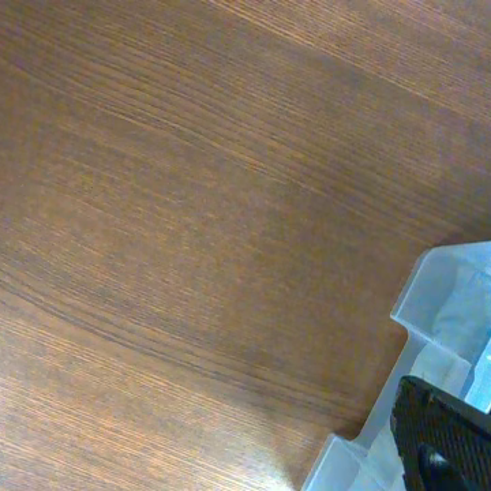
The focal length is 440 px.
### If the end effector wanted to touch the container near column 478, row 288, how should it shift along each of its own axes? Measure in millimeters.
192 to the right; 77 down; 173 forward

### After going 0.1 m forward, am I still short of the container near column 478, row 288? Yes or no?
Yes

